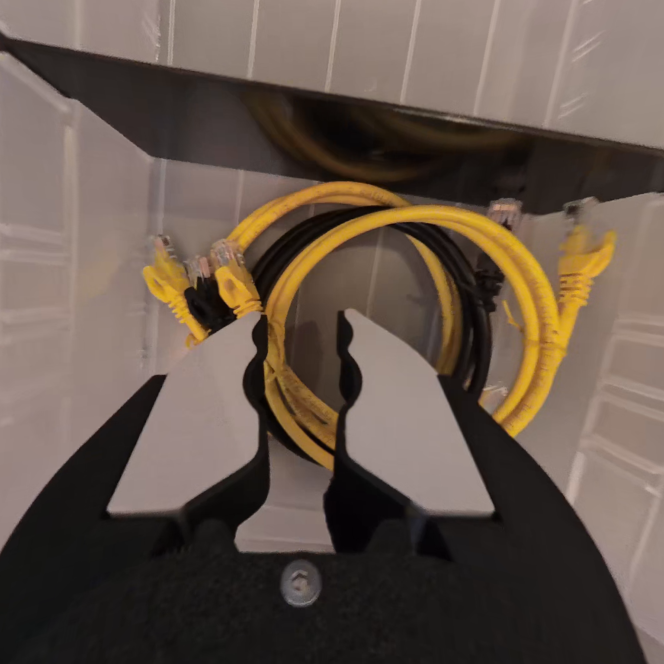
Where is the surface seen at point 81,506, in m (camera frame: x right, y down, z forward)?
(-0.045, 0.031, 0.058)

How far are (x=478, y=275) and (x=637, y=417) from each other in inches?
2.90

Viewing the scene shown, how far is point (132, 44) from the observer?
0.129 metres

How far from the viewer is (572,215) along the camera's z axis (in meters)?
0.143

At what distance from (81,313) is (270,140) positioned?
0.300 ft

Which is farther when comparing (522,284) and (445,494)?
(522,284)

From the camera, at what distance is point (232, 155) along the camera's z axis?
0.460 feet

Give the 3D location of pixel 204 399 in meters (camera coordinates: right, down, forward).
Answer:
(-0.031, 0.017, 0.083)

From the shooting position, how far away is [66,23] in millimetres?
98

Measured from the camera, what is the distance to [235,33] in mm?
150

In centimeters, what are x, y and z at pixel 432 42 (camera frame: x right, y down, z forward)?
(4.3, -12.8, 16.2)

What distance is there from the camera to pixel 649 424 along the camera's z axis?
0.121 metres

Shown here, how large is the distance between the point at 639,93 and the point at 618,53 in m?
0.024

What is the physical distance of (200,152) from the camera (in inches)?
5.53

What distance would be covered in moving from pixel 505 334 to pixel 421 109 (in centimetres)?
12.8

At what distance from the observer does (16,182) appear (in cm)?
8.9

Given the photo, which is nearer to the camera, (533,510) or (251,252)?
(533,510)

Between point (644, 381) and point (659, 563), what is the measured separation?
5.6cm

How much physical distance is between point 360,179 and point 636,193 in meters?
0.098

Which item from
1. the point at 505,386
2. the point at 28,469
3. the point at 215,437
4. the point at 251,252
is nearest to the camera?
the point at 215,437

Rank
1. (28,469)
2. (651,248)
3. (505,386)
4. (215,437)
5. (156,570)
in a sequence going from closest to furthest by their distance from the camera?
(156,570) → (215,437) → (28,469) → (651,248) → (505,386)

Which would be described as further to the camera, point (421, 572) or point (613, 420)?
point (613, 420)

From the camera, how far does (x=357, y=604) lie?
4.6 centimetres
